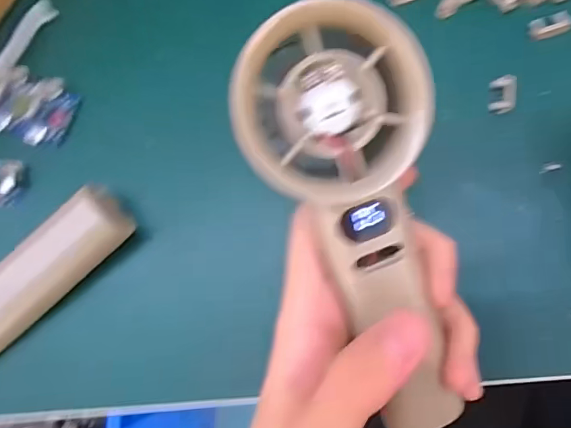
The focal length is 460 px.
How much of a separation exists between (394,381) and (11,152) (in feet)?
0.771

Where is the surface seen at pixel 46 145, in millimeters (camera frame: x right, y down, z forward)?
(-123, -36, 275)

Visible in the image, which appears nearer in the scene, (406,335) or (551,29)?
(406,335)

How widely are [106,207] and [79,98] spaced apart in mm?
71

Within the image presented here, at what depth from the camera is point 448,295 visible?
0.557ft

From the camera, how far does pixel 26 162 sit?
0.901 ft

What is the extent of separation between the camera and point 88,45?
0.279 metres

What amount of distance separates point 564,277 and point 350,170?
18.8 centimetres

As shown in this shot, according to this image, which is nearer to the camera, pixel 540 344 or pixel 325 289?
pixel 325 289

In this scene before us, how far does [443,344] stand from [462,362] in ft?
0.036

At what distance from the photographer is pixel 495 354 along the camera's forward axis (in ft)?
0.897

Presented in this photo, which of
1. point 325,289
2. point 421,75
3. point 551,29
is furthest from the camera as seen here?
point 551,29

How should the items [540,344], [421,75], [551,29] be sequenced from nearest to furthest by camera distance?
[421,75] → [551,29] → [540,344]

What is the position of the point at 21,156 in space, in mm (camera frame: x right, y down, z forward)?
(-134, -30, 274)

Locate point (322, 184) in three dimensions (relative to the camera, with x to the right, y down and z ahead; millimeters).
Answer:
(13, -9, 145)

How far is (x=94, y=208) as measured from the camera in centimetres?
24.0

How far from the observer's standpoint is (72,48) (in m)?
0.279

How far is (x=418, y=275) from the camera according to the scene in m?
0.169

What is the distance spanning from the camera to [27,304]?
0.251 m

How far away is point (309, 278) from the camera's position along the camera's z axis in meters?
0.169

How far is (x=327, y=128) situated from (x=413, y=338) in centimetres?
7.2

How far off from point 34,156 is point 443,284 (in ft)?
0.745

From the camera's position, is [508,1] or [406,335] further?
[508,1]
